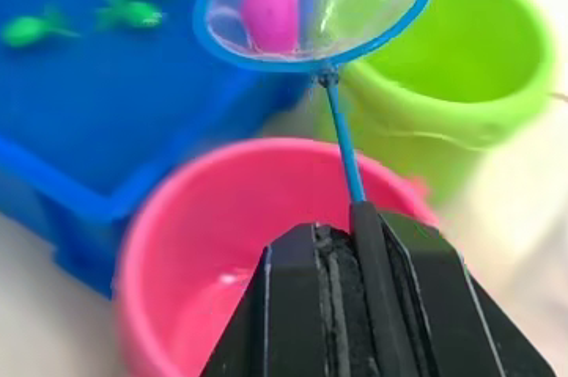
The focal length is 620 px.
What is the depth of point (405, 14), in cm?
19.3
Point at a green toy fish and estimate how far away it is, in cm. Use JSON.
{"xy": [27, 30], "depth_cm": 33.8}
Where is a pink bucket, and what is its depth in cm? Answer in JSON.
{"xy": [241, 192], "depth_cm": 23.9}
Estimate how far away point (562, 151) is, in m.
0.359
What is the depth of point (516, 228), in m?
0.320
